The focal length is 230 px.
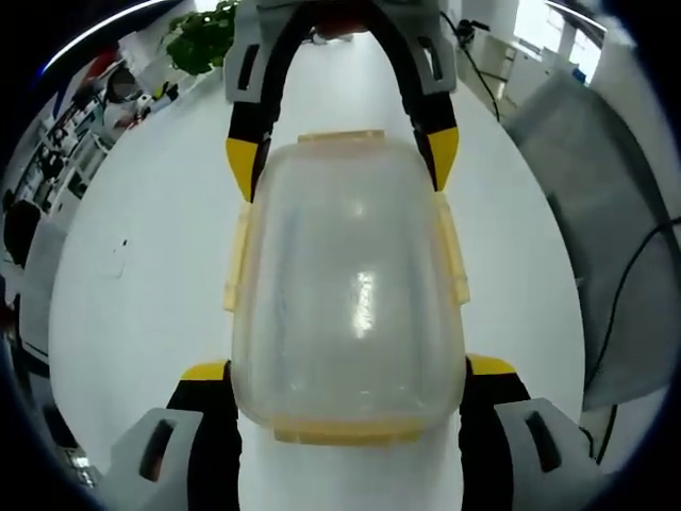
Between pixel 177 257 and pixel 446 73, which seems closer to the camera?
pixel 446 73

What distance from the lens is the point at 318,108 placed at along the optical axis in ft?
0.929

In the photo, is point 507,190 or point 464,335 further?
point 507,190

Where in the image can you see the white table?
(138, 287)

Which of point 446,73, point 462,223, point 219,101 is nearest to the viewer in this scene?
point 446,73

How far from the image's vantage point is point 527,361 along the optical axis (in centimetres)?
13.5

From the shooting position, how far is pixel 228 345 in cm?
15.7

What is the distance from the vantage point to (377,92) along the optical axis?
0.980ft

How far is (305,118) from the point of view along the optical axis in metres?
0.272

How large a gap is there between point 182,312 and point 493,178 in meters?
0.363

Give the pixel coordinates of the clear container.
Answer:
(349, 293)

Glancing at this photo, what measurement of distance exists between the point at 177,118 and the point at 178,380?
0.563 metres

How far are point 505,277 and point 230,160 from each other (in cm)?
23.4

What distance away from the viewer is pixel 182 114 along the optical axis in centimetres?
36.1

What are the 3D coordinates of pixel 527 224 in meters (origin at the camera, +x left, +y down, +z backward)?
(-0.198, -0.035, -0.188)

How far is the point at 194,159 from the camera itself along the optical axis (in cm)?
26.2

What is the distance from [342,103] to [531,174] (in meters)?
0.294

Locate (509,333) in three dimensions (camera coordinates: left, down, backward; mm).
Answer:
(-139, 66, -147)

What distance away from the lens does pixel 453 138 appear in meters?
0.112
